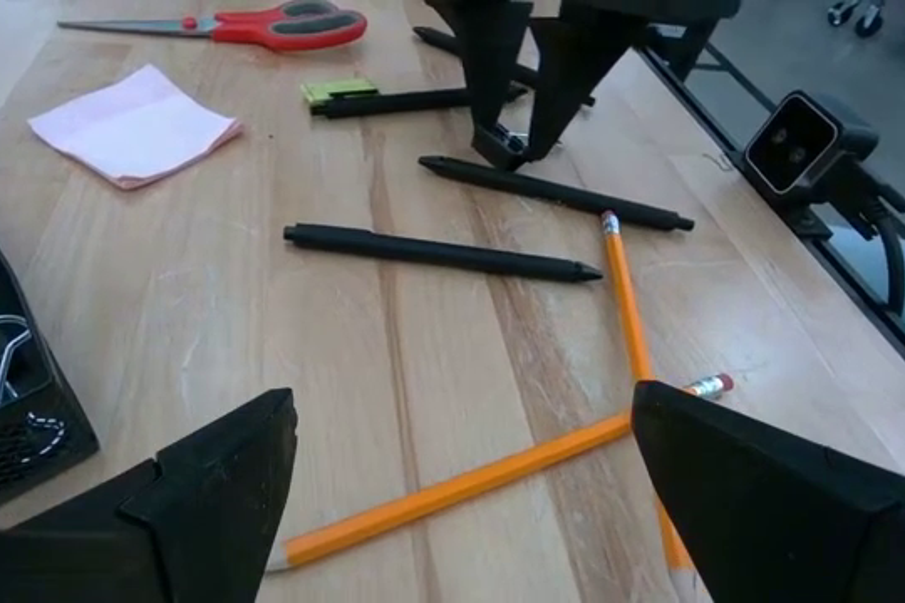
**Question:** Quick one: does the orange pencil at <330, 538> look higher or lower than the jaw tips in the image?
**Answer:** lower

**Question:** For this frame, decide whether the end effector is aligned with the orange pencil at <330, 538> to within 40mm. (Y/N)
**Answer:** N

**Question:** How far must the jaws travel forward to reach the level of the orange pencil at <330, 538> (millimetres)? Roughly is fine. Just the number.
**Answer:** 28

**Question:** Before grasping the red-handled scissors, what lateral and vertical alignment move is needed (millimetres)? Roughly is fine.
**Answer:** left: 83, up: 111

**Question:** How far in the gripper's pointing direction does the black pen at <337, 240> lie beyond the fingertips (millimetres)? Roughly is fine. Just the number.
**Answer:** 135

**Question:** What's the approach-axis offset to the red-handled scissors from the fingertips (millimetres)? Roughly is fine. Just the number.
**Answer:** 309

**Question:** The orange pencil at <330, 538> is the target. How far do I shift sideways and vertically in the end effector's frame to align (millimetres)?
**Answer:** left: 34, down: 61

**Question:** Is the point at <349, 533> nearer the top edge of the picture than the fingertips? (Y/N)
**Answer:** N

